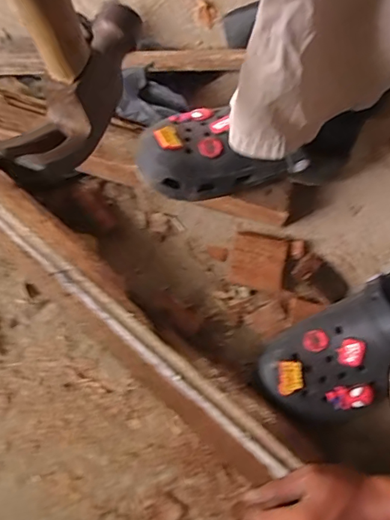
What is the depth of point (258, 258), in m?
0.541
